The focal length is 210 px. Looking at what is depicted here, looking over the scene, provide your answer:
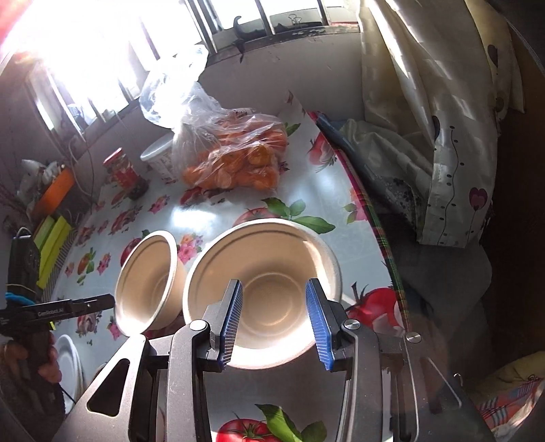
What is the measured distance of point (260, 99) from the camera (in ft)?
1.48

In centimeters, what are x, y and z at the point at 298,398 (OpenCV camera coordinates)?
(2.3, 14.2, 13.4)

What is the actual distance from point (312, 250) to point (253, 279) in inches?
2.88

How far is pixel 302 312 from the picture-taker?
7.01 inches

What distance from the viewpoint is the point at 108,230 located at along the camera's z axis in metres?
0.43

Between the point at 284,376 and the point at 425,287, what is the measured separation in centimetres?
39.4

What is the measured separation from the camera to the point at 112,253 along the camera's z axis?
1.151 feet

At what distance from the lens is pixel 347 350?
2.63 inches

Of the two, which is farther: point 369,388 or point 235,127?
point 235,127

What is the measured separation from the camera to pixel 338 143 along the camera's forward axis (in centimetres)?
31.7

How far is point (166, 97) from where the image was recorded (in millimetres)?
198

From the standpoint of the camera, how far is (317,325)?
0.09 meters

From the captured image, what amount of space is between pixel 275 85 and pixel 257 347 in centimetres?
52.6

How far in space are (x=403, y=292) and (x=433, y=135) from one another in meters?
0.29

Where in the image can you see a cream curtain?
(443, 118)

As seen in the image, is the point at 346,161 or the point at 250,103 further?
the point at 250,103

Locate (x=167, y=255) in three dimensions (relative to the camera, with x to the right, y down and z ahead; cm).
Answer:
(-13.5, 3.2, 24.6)
